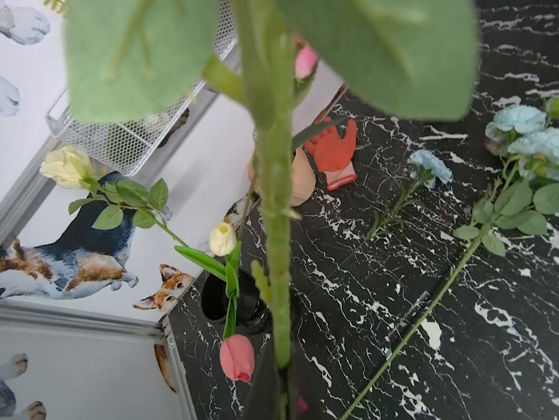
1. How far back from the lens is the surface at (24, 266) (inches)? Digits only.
20.4
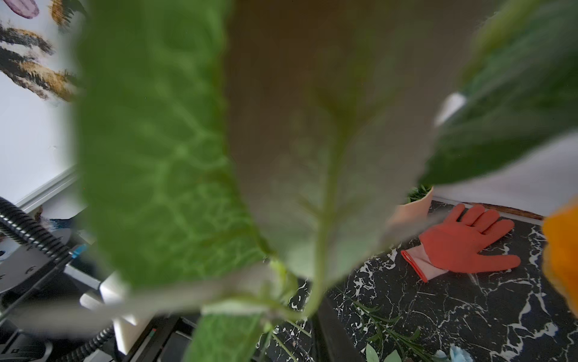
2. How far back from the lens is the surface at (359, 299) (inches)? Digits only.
16.7
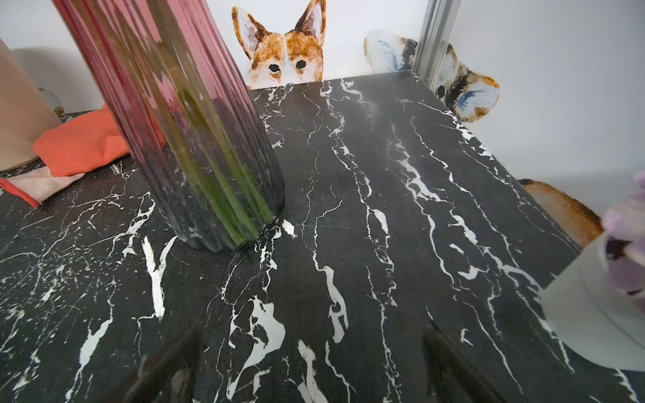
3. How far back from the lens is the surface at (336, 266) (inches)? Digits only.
7.3
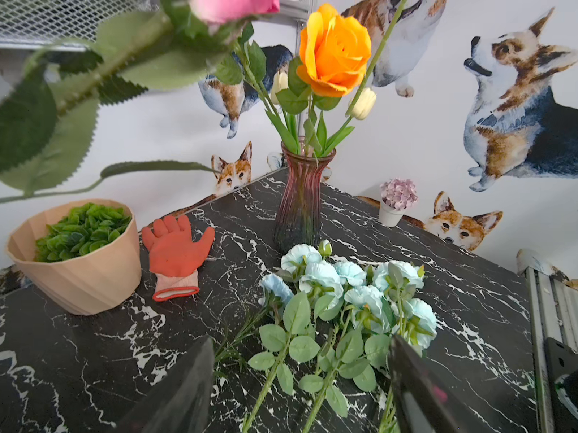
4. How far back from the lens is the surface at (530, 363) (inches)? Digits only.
14.9
